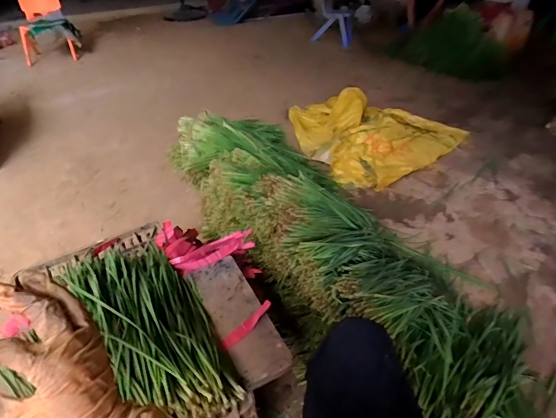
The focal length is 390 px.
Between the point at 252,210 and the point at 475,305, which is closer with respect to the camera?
the point at 252,210

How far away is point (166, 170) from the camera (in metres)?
1.609

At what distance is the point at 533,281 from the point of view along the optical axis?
3.663 feet

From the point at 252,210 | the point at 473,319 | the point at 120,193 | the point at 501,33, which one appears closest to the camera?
the point at 252,210

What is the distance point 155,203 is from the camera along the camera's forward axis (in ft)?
4.587

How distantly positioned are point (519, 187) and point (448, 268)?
550mm

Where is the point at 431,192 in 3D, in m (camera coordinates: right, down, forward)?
(0.572, -0.063, 1.456)

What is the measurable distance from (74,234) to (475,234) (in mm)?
1325

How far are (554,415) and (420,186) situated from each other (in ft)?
2.746

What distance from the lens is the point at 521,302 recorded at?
1.071 m

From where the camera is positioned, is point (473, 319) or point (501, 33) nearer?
point (473, 319)

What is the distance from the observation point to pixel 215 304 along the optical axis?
70.9cm

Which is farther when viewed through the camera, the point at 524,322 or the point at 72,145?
the point at 72,145

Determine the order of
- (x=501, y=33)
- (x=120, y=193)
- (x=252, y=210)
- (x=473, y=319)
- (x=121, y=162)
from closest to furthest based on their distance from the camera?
1. (x=252, y=210)
2. (x=473, y=319)
3. (x=120, y=193)
4. (x=121, y=162)
5. (x=501, y=33)

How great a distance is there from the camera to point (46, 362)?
0.271 m

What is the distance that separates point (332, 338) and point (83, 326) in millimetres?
371

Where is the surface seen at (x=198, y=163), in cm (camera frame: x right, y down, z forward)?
(-24.6, -14.0, 121.3)

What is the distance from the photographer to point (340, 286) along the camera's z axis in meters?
0.765

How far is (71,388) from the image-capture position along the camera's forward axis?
0.272 meters

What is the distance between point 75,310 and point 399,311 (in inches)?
24.44

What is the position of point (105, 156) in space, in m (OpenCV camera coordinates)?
(-0.735, -0.224, 1.662)

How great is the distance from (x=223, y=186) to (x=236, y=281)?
27.0cm

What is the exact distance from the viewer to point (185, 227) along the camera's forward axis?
1.259 metres
